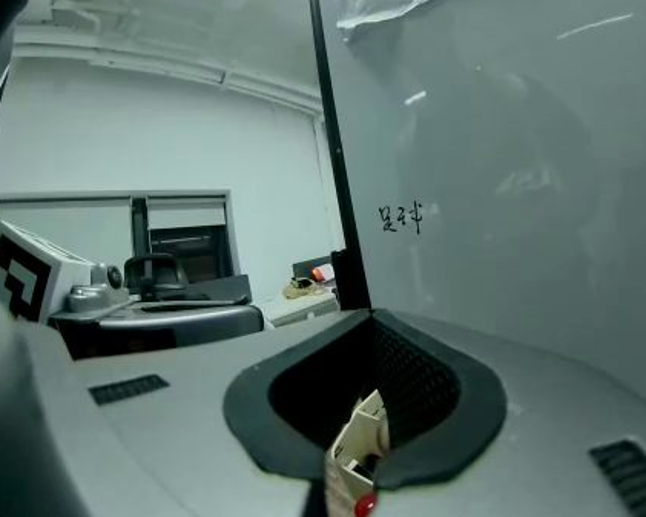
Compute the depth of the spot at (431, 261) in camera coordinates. 19.2 cm.
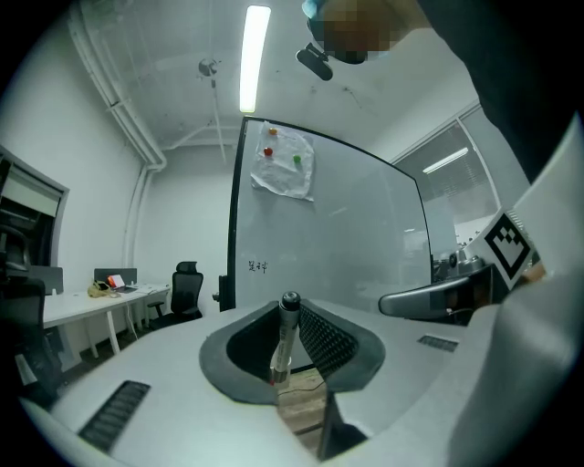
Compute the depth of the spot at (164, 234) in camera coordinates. 170.1 cm.
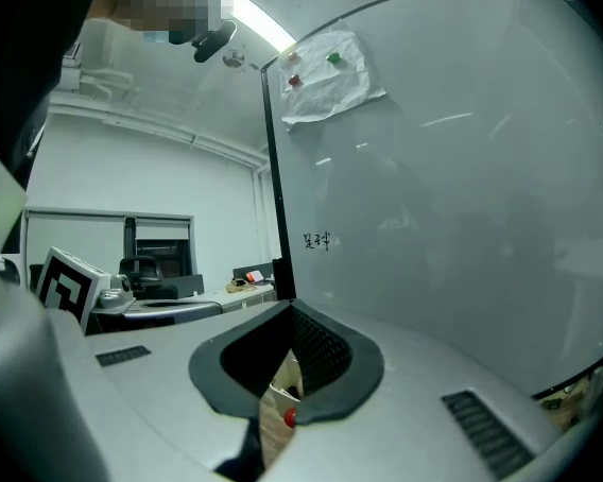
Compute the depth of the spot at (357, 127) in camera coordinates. 21.0 cm.
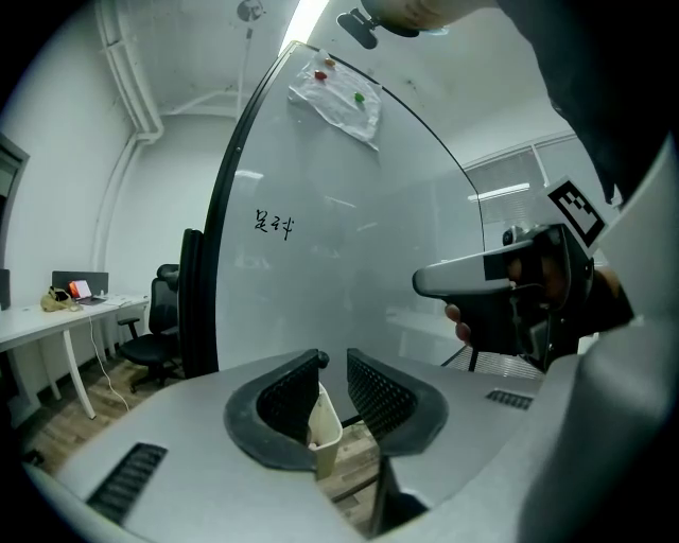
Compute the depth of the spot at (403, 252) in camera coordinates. 31.2 cm.
